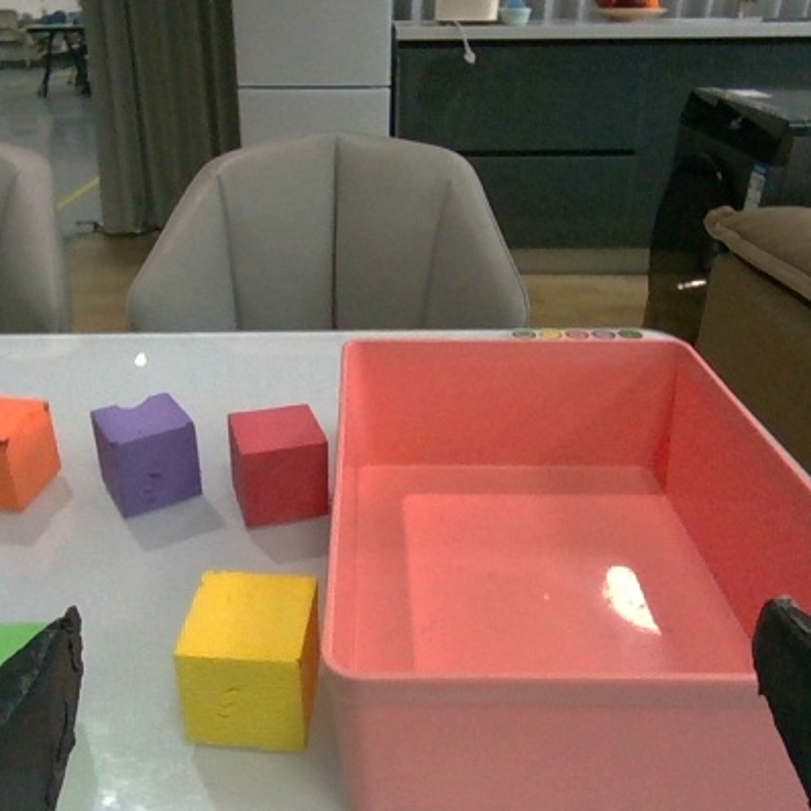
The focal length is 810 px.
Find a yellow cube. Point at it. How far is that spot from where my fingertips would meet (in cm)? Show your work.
Where the fingertips would meet: at (382, 628), depth ≈ 10.0 cm
Yellow cube: at (247, 644), depth ≈ 37.8 cm
Forward = object depth − fingertip depth = 37.8 − 10.0 = 27.8 cm
Right of the fingertips ≈ -4.1 cm
Down from the fingertips ≈ 7.0 cm
Total distance = √(forward² + right² + down²) = √(27.8² + (-4.1)² + 7.0²) = 29.0 cm
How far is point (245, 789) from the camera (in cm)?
38.6
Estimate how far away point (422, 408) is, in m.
0.61
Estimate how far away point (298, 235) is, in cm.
105.7
